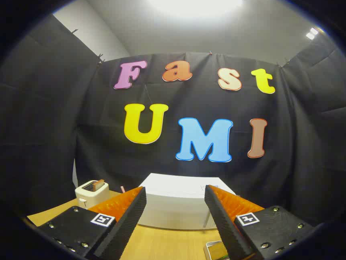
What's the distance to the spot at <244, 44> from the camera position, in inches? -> Around 58.9 in
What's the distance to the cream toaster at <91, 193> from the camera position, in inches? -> Around 17.3 in
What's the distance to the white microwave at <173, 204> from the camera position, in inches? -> Around 16.8 in
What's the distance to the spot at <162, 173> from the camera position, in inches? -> Around 31.0 in
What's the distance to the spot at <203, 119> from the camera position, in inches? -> Around 31.5 in
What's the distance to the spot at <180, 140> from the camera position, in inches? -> Around 31.5 in
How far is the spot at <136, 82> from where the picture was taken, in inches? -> Around 35.6 in
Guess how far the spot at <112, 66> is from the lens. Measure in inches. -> Around 37.4 in
